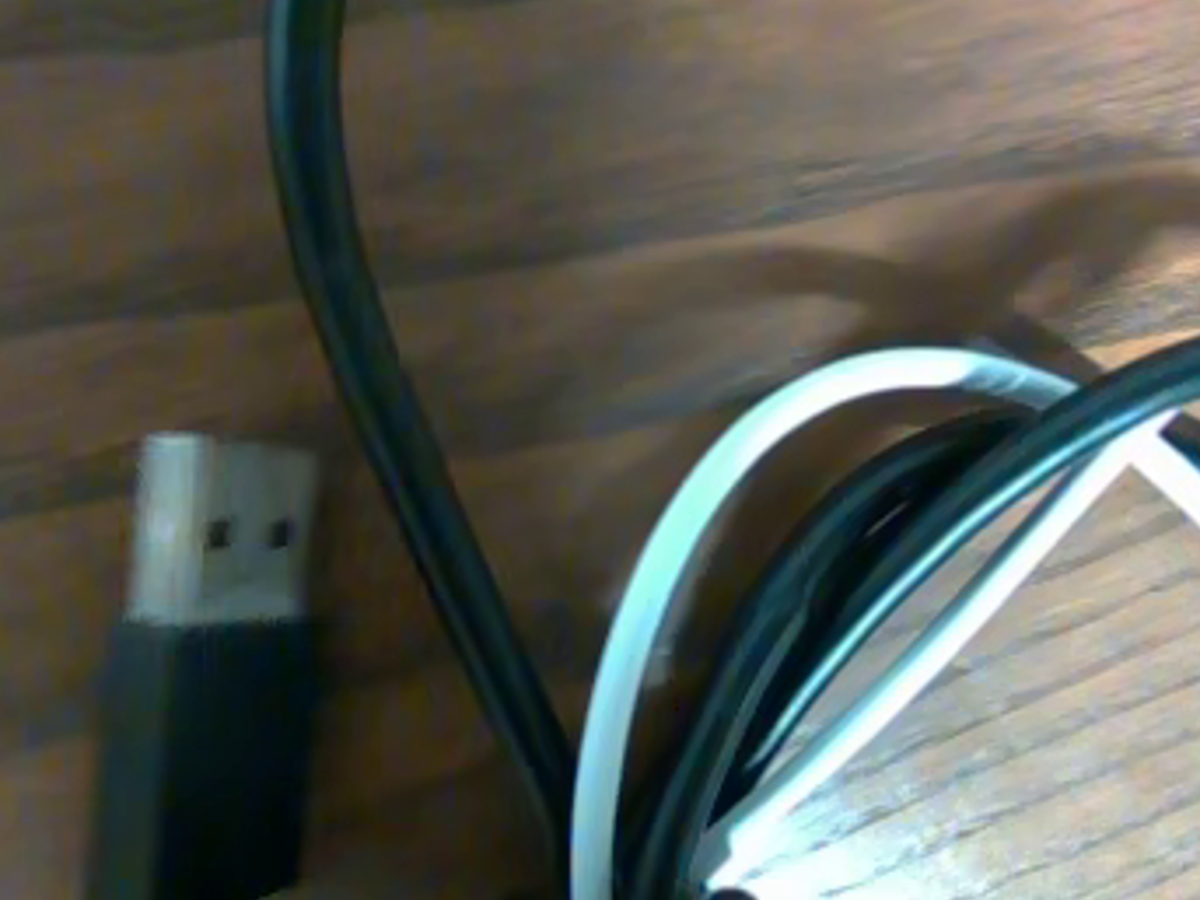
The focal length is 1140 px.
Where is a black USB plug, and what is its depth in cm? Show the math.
Position in the image: (208, 677)
Opposite edges: (96, 802), (301, 819)
Apparent span = sqrt((301 - 96)**2 + (819 - 802)**2) = 206 px
Actual span ~ 1.5 cm
Depth = focal length * actual span / apparent span = 1140 * 1.5 / 206 = 8.3 cm
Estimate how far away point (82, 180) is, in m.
0.076
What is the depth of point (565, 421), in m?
0.088
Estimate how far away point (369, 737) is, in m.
0.090
